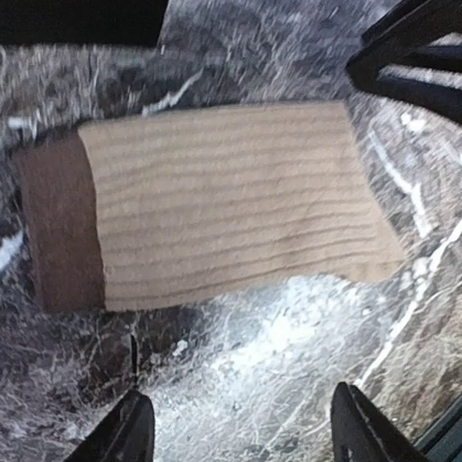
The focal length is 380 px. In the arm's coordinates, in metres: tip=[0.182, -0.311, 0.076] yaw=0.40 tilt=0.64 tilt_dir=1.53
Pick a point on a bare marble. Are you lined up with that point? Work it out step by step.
Bare marble: pixel (2, 384)
Going straight down, the gripper lands at: (191, 350)
Gap right in the image: about -0.084 m
Gap up in the image: about -0.017 m
Image right, in the arm's axes = (cos(yaw), sin(yaw)) = (cos(0.40), sin(0.40)) = (0.921, 0.389)
Image up, in the arm's axes = (-sin(yaw), cos(yaw)) = (-0.389, 0.921)
Move = gap right * image right + gap up * image up = -0.084 * (0.921, 0.389) + (-0.017) * (-0.389, 0.921) = (-0.071, -0.048) m
Goal = tip + move = (0.182, -0.311) + (-0.071, -0.048) = (0.111, -0.359) m
Distance to move = sqrt((-0.071)^2 + (-0.048)^2) = 0.086 m
Lined up (within 0.02 m)? 0.086 >= 0.02, so no
